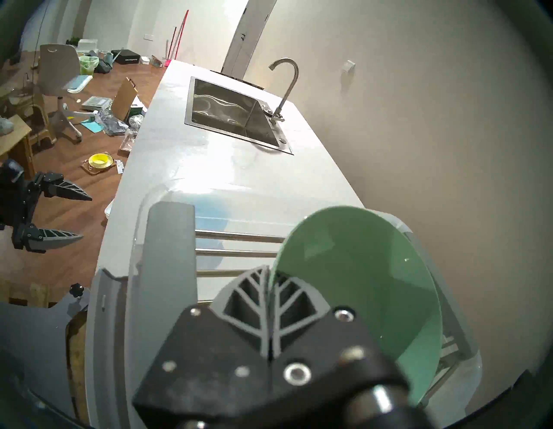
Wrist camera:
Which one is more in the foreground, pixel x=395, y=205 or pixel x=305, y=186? pixel x=305, y=186
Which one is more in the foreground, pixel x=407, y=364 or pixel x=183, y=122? pixel x=407, y=364
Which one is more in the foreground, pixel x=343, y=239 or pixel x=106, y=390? pixel x=106, y=390
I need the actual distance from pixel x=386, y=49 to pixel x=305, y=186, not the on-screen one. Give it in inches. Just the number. 38.2
